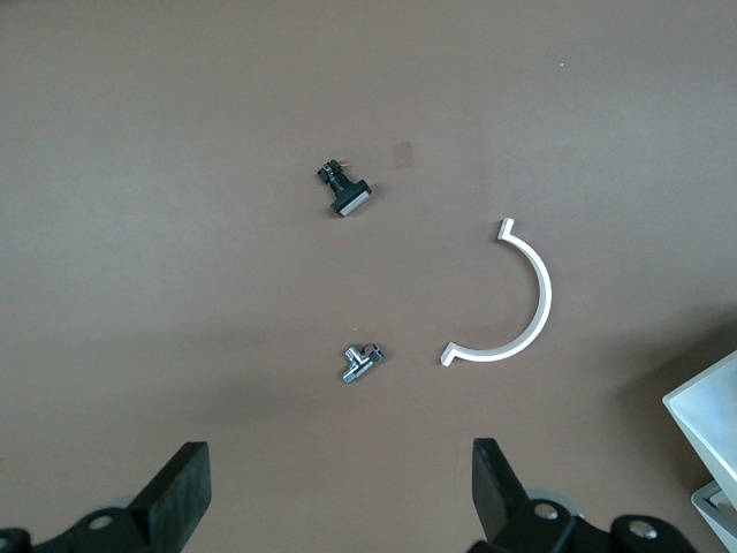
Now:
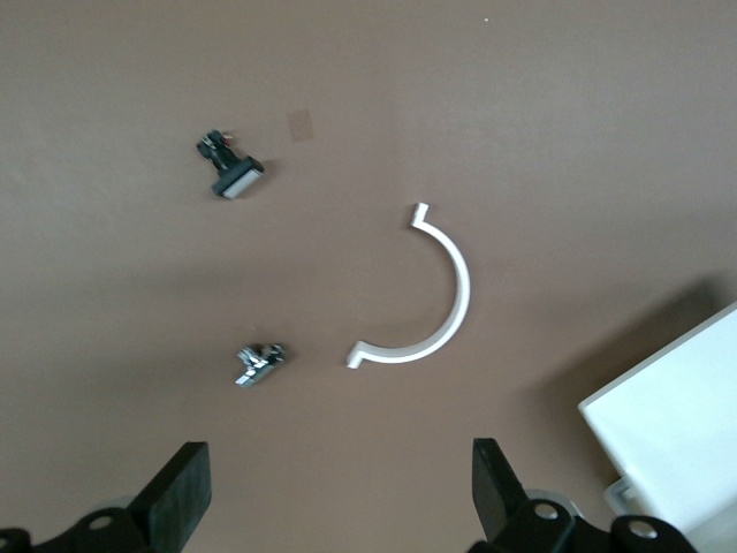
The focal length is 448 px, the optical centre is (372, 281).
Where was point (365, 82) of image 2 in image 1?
[458, 118]
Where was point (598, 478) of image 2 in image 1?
[682, 482]
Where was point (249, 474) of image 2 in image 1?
[348, 465]
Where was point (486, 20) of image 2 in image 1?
[562, 64]
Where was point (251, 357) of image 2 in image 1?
[355, 355]
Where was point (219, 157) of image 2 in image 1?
[336, 181]
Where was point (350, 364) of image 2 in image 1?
[443, 363]
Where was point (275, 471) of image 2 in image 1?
[372, 463]
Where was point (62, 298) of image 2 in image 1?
[198, 302]
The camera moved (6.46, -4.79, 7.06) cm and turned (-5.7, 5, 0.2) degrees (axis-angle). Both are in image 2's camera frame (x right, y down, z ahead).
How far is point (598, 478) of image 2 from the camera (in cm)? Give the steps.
Same point in image 1: (682, 482)
Lens distortion: small
Corrected for the turn = (682, 482) rotated by (5.7, -5, -0.2) degrees = (618, 421)
Shift in y = 421 - 478 = -57 px
Pixels from centre = 421 - 281 = 140 px
Depth = (focal length * move down - pixels from centre * move ahead) / shift = (448 * (-4.79) - 140 * 7.06) / (-57) = (-2145.92 - 988.4) / (-57) = -3134.32 / (-57) = 55.0 cm
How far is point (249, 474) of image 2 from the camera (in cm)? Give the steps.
Same point in image 1: (348, 465)
Lens distortion: small
Corrected for the turn = (348, 465) rotated by (5.7, -5, -0.2) degrees = (311, 416)
Shift in x = 311 - 249 = 62 px
Pixels from centre = 311 - 372 = -61 px
Depth = (focal length * move right - pixels from centre * move ahead) / shift = (448 * 6.46 - (-61) * 7.06) / 62 = (2894.08 - (-430.66)) / 62 = 3324.74 / 62 = 53.6 cm
